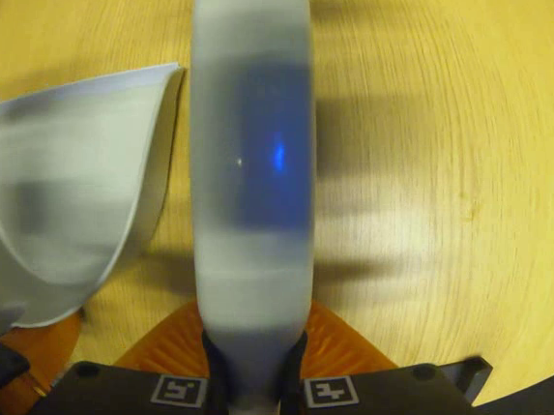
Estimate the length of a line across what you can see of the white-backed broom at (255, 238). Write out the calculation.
True size ≈ 3.5 cm
Opposite edges: (193, 238), (312, 238)
Apparent size = 312 − 193 = 119 px
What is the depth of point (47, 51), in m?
0.230
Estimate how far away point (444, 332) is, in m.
0.159
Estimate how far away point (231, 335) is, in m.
0.089
